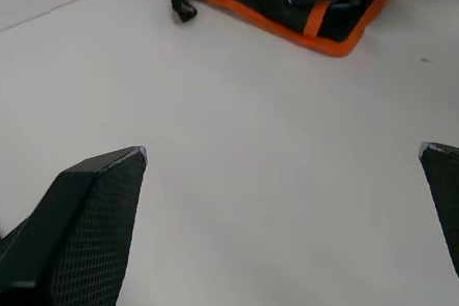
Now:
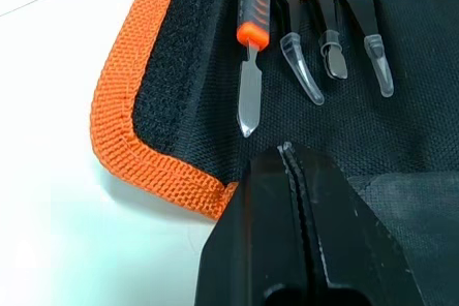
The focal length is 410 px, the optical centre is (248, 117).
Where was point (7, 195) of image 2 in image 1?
[130, 57]
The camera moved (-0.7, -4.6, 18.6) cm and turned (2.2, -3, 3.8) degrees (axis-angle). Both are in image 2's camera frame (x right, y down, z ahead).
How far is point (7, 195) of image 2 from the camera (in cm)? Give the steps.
Same point in image 1: (130, 57)
Lens distortion: small
Corrected for the turn = (130, 57) rotated by (-2.2, 3, -3.8) degrees = (150, 81)
Parallax in x = 150 - 7 = 143 px
Pixels from centre = 150 - 248 = -98 px
Depth = (focal length × move right - pixels from centre × move ahead) / parallax = (410 × (-0.7) - (-98) × 18.6) / 143 = (-287 - (-1822.8)) / 143 = 1535.8 / 143 = 10.7 cm
